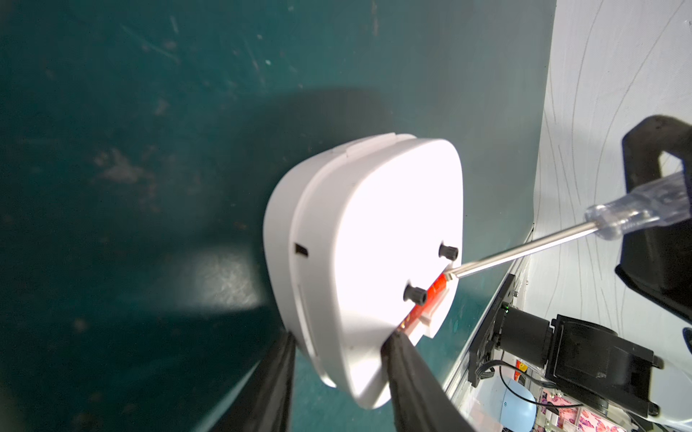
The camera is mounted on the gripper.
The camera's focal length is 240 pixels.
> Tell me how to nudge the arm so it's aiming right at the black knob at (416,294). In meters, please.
right by 0.028 / up by 0.020
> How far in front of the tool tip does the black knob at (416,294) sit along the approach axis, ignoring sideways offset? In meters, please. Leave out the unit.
0.006
